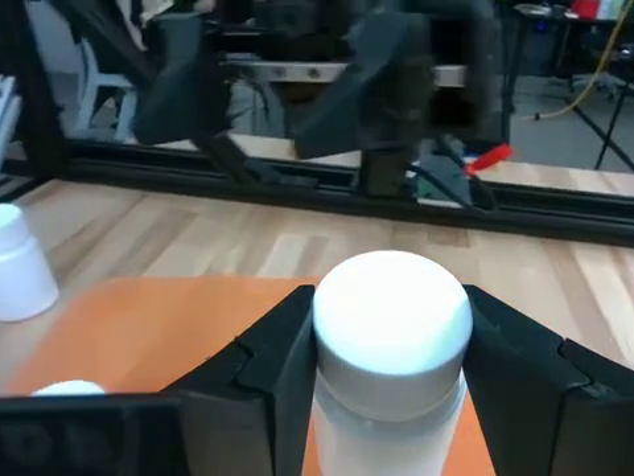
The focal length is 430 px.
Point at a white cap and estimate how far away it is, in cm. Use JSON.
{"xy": [391, 302], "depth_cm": 10.6}
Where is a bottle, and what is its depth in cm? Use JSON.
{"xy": [1, 255], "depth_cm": 26.2}
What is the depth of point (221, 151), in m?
0.413
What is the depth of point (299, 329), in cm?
8.0
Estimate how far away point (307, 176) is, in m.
0.460
